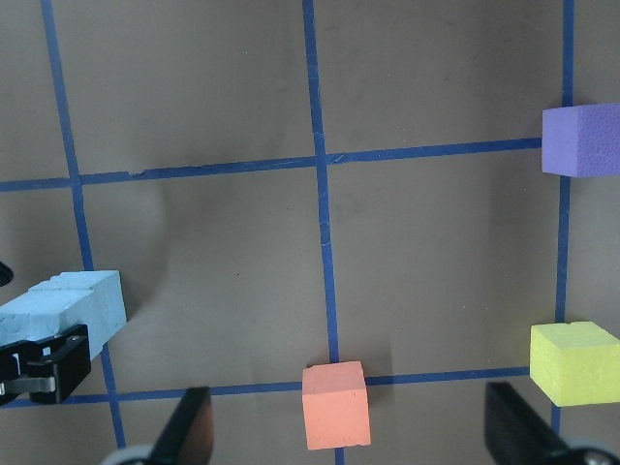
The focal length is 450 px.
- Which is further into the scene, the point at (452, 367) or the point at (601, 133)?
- the point at (452, 367)
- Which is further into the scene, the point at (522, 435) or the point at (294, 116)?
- the point at (294, 116)
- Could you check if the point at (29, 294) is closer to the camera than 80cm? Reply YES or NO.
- YES
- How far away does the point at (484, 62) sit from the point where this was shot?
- about 42.1cm
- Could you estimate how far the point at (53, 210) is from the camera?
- about 45.6cm
